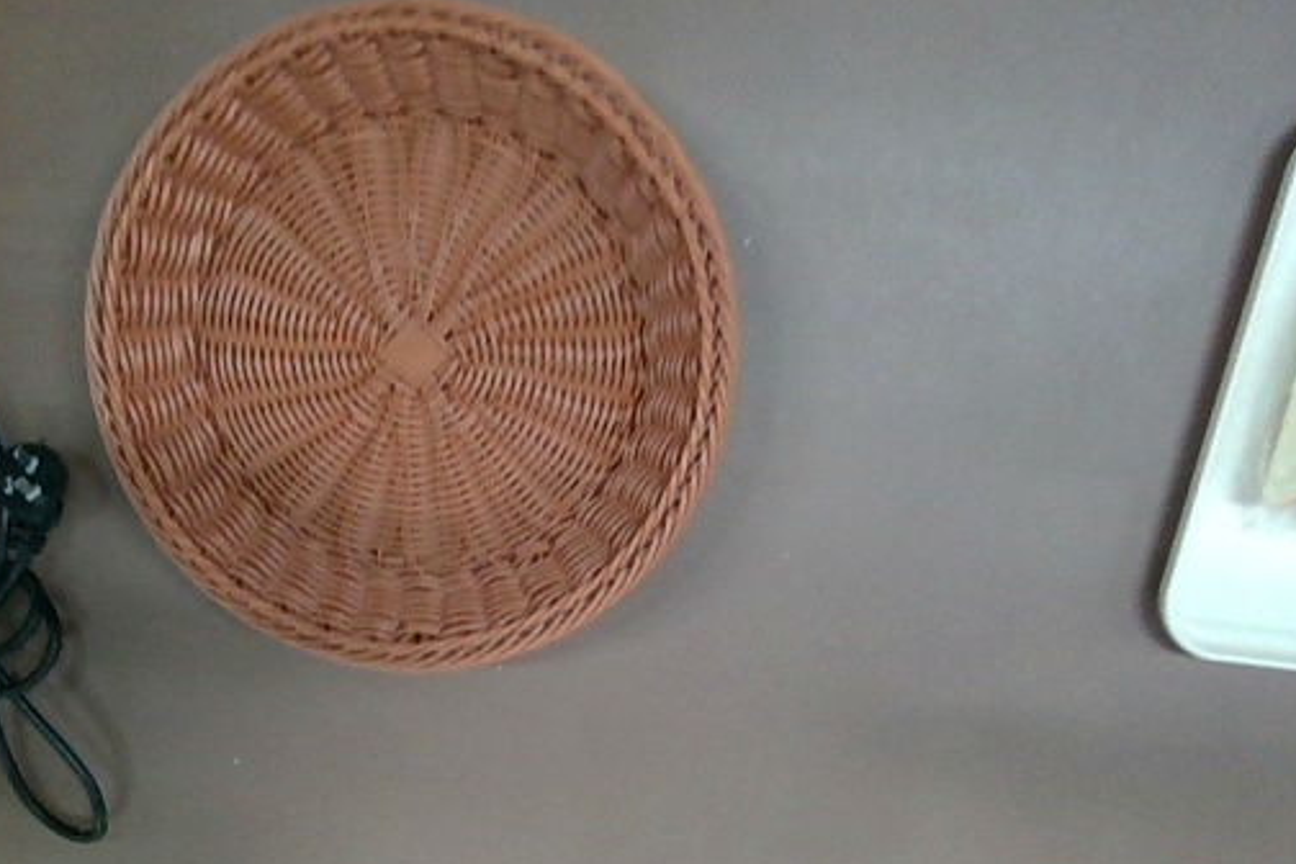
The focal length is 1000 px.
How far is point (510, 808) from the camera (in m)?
0.56
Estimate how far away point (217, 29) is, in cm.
46.6
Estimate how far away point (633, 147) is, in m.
0.41
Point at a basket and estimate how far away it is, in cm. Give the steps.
Location: (412, 304)
Edge pixels: (88, 333), (734, 333)
Size in pixels = 734 - 88 = 646 px
Actual size ≈ 29.1 cm
Distance = focal length × actual size / size in pixels = 1000 × 29.1 / 646 = 45.0 cm
